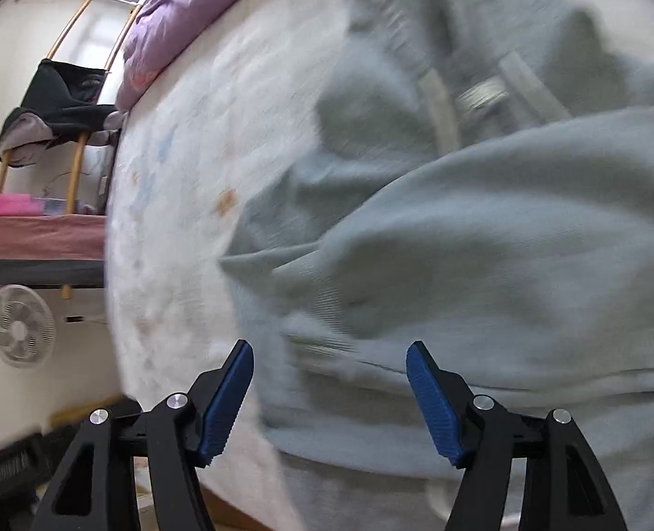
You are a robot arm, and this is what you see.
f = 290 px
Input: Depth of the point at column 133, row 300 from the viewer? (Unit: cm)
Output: About 46.7 centimeters
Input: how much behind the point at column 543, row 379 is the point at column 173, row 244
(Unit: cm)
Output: About 24.8 centimeters
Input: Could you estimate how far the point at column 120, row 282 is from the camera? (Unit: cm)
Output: About 53.4 centimeters
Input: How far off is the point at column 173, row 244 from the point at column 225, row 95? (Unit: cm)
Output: About 19.9 centimeters
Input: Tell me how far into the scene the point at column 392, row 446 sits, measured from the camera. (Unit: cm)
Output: About 14.8 centimeters
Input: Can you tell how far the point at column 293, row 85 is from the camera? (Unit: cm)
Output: About 21.5 centimeters
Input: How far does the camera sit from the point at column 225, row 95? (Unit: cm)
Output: About 29.1 centimeters
